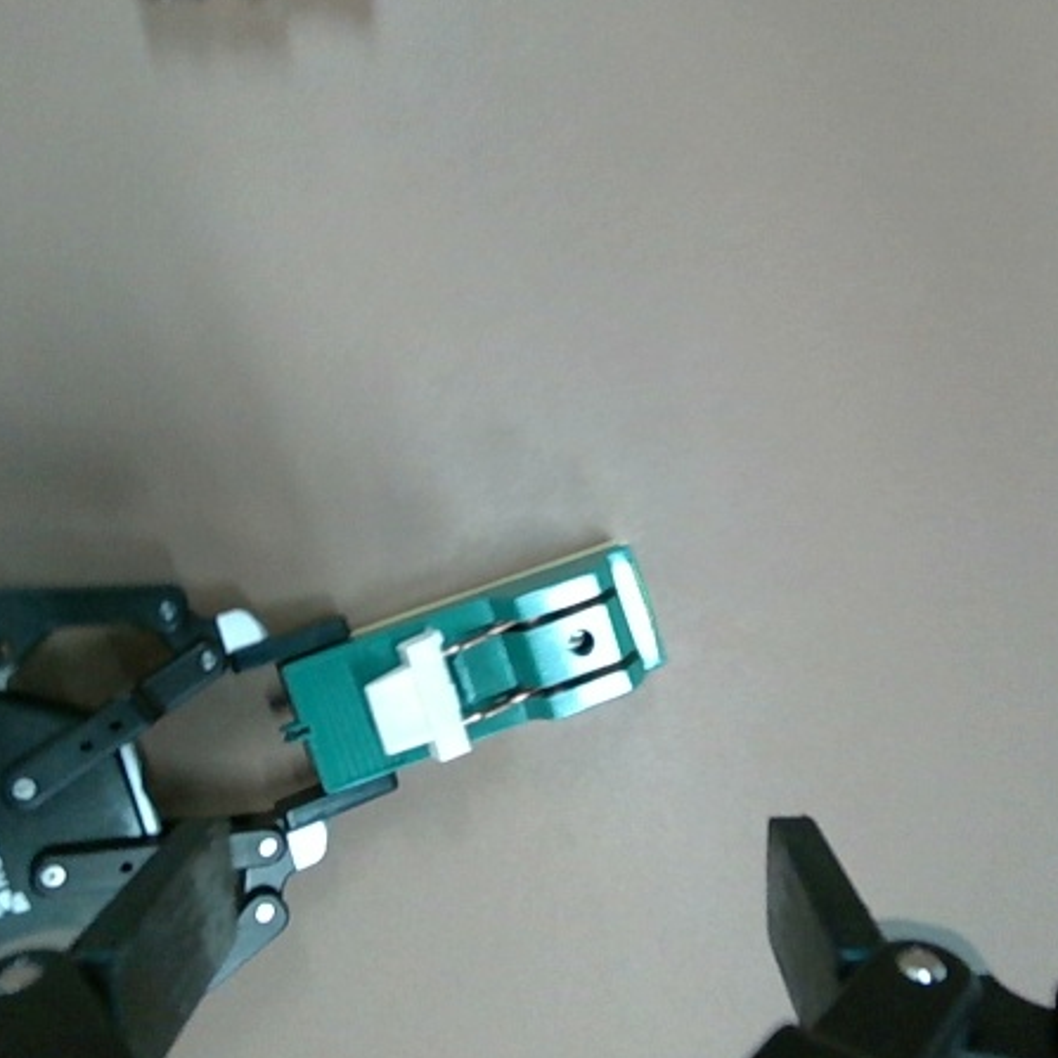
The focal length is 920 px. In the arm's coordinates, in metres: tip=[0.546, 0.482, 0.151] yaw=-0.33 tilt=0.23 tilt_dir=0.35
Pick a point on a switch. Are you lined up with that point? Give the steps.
Switch: at (472, 675)
Going straight down, the gripper lands at: (452, 723)
Gap right in the image ≈ 0.007 m
Gap up in the image ≈ 0.012 m
Image right, in the arm's axes = (cos(yaw), sin(yaw)) = (cos(-0.33), sin(-0.33)) = (0.946, -0.324)
Image up, in the arm's axes = (-sin(yaw), cos(yaw)) = (0.324, 0.946)
Move = gap right · image right + gap up · image up = 0.007 · (0.946, -0.324) + 0.012 · (0.324, 0.946) = (0.011, 0.009) m
New position = tip + move = (0.546, 0.482) + (0.011, 0.009) = (0.557, 0.491) m
Length of the move = √(0.011² + 0.009²) = 0.014 m
Lined up (within 0.02 m)? 0.014 < 0.02, so yes
